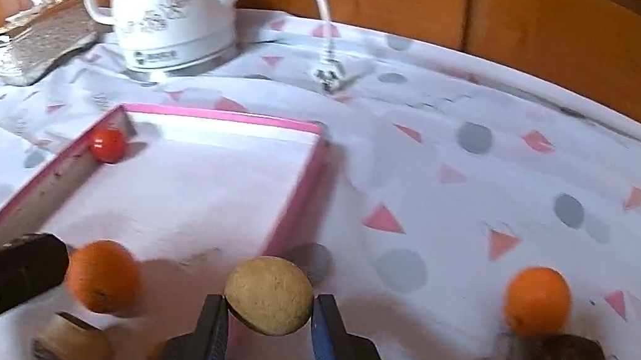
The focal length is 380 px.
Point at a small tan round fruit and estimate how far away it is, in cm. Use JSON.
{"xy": [268, 291], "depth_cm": 11.6}
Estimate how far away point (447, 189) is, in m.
0.258
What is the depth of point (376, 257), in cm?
21.8
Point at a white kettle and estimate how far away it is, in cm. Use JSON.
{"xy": [171, 13], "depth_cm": 37.3}
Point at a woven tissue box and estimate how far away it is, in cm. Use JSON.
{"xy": [40, 36], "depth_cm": 49.0}
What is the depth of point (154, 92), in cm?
37.2
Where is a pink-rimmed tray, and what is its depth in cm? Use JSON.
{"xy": [206, 191], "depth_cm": 26.4}
